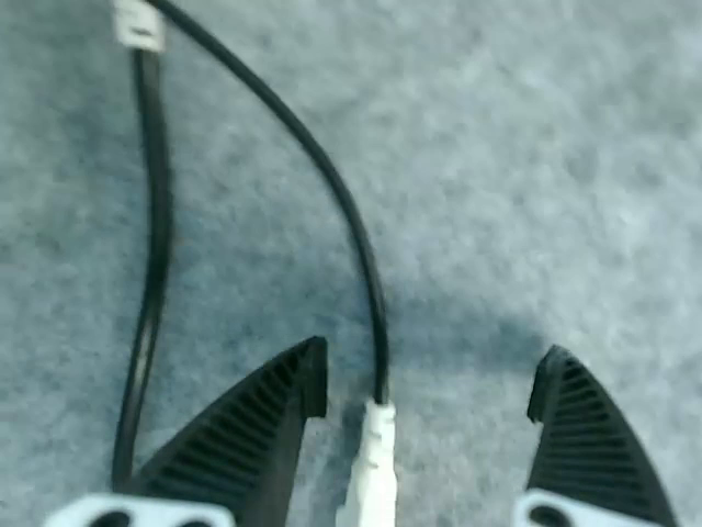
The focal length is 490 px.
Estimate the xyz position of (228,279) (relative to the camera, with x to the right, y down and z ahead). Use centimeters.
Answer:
(-3.6, 0.4, 13.0)

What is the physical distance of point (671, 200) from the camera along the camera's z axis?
10.8cm

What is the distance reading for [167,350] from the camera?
13.8 cm

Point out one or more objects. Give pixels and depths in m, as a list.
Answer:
- white two-prong plug [371,467]: 0.129 m

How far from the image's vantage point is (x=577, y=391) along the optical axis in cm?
10.2

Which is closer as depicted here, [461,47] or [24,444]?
[461,47]

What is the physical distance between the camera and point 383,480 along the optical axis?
0.425 feet

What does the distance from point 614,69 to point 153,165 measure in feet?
0.354

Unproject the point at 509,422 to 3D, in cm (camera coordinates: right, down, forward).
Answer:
(3.7, 4.0, 12.6)

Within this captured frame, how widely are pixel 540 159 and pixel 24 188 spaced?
13.2cm

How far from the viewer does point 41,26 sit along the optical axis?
121mm

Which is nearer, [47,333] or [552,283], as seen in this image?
[552,283]

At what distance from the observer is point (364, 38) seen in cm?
11.0

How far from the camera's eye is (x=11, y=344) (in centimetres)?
14.6

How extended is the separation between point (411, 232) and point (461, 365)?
36 millimetres

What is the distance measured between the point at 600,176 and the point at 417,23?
5.2 centimetres

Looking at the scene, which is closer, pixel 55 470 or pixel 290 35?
pixel 290 35

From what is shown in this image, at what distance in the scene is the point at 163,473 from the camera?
0.269 ft
